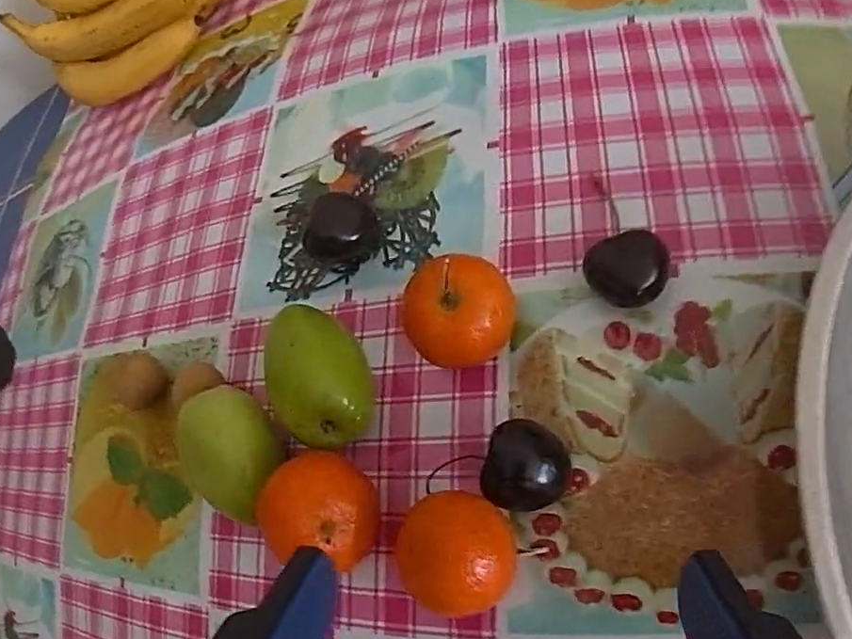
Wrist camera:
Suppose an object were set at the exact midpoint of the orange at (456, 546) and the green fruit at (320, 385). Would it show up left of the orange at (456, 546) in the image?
yes
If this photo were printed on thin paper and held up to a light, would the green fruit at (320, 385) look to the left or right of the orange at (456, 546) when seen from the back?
right
